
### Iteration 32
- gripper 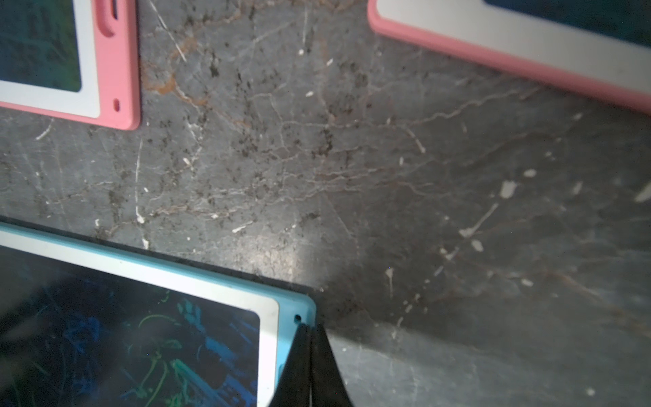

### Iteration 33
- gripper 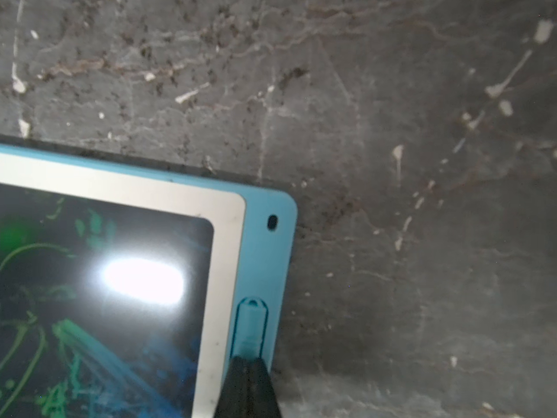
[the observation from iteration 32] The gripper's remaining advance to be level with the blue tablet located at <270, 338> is 6 mm.

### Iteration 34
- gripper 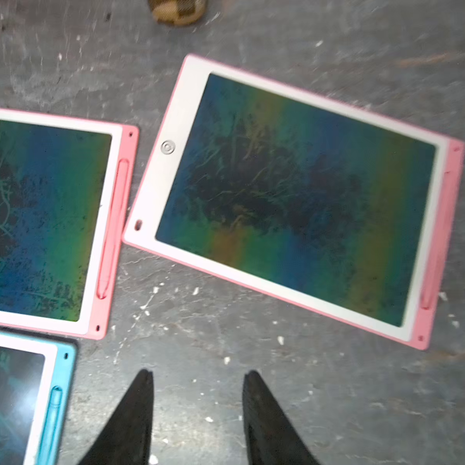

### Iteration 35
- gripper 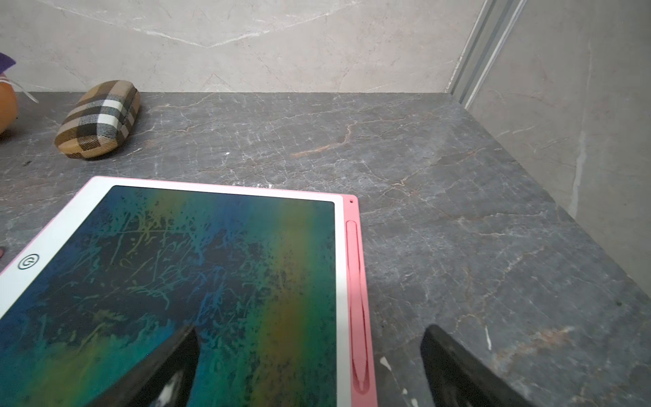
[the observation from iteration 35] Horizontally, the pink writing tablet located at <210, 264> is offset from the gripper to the left.
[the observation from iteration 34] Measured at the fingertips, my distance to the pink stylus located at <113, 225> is 179 mm.
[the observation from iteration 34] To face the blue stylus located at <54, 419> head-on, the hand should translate 126 mm to the left and 140 mm down.
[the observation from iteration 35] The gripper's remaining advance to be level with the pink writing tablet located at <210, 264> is 81 mm.
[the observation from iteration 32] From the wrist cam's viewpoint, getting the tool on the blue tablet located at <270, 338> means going down.
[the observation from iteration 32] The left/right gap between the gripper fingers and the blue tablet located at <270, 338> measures 22 mm to the left.
